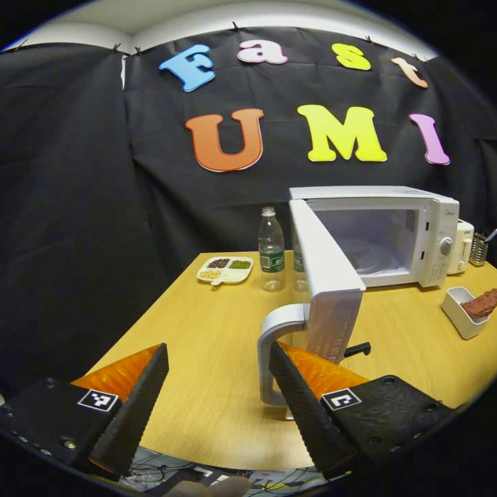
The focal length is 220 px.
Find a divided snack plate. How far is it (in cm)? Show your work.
Pixel: (223, 275)
Endpoints: (198, 270), (250, 270)
Size in the image = 250 - 198 = 52 px
True size: about 14.9 cm
Depth = focal length * true size / size in the image = 220 * 14.9 / 52 = 63.0 cm
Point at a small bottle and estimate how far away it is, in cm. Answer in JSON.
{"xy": [270, 237], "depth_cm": 46.9}
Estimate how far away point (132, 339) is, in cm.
37.9
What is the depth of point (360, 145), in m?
0.63
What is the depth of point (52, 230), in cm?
52.9
